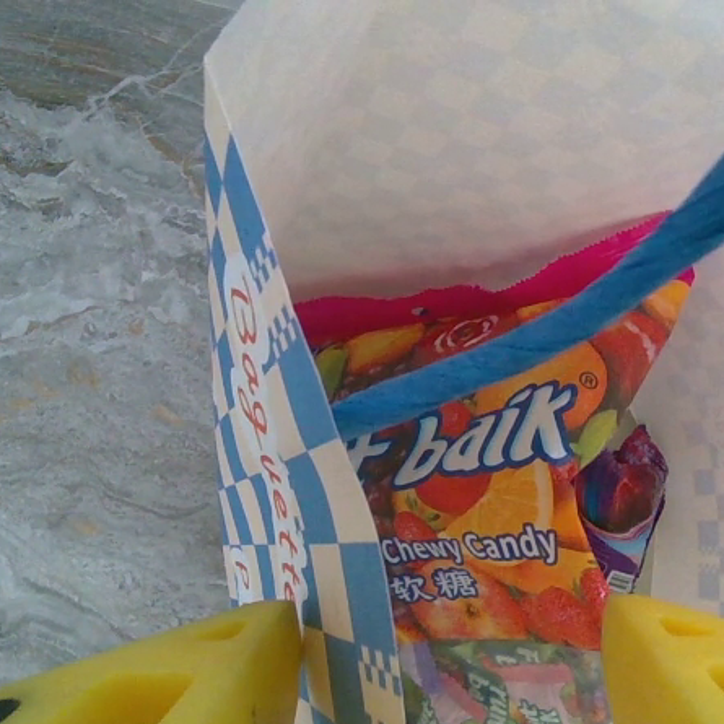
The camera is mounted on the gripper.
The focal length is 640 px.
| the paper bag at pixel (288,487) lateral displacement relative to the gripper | Left: 1 inch |
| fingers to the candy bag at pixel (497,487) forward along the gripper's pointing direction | 4 inches |
